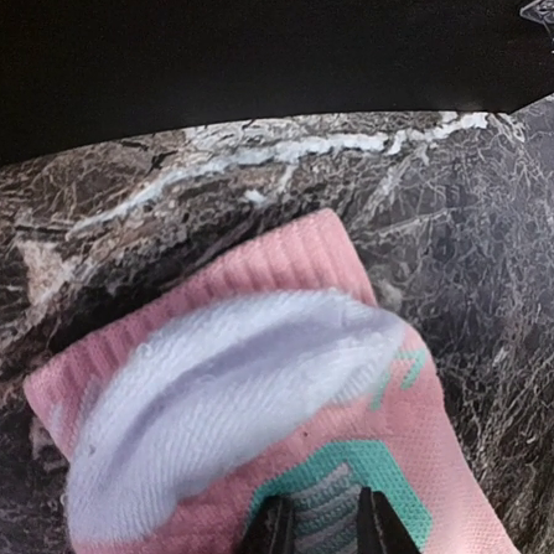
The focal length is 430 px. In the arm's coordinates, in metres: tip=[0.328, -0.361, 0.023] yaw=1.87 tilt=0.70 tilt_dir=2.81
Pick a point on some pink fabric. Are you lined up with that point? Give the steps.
Pink fabric: at (305, 255)
Going straight down, the gripper lands at: (324, 507)
Error right in the image: about -0.003 m
Error up in the image: about 0.059 m
Image right, in the arm's axes = (cos(yaw), sin(yaw)) = (cos(1.87), sin(1.87)) = (-0.295, 0.956)
Image up, in the arm's axes = (-sin(yaw), cos(yaw)) = (-0.956, -0.295)
Move = error right * image right + error up * image up = -0.003 * (-0.295, 0.956) + 0.059 * (-0.956, -0.295) = (-0.056, -0.020) m
Goal = tip + move = (0.328, -0.361) + (-0.056, -0.020) = (0.272, -0.381) m
Distance to move = sqrt((-0.056)^2 + (-0.020)^2) = 0.059 m
Lined up (within 0.02 m)? 0.059 >= 0.02, so no
